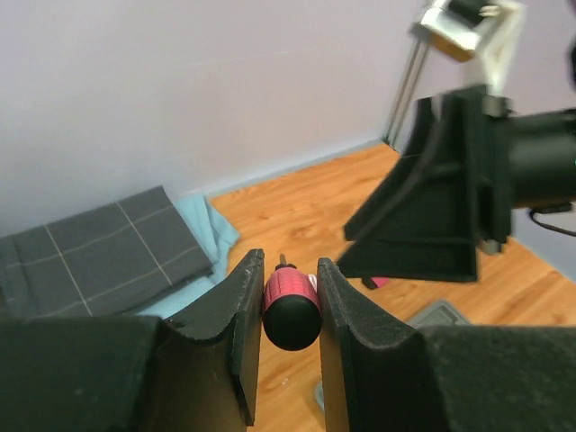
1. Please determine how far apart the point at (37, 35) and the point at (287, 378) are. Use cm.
49.3 centimetres
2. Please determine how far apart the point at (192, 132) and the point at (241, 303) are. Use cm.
53.7 centimetres
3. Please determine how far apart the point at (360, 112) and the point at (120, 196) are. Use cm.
53.7 centimetres
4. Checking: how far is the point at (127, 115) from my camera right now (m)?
0.499 metres
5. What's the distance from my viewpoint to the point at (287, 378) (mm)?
439 millimetres
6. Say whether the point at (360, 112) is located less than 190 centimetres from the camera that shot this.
Yes
